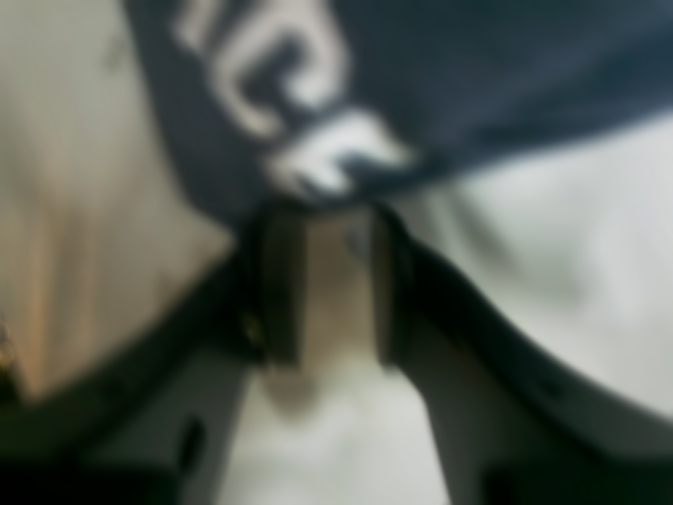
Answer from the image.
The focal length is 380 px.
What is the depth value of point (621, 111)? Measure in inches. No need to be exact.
5in

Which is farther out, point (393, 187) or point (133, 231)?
point (133, 231)

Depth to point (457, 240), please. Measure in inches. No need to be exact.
5in

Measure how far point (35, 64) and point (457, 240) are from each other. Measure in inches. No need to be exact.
8in

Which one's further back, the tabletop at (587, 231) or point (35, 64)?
point (35, 64)

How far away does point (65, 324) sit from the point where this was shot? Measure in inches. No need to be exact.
7in

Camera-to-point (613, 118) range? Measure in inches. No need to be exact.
5in

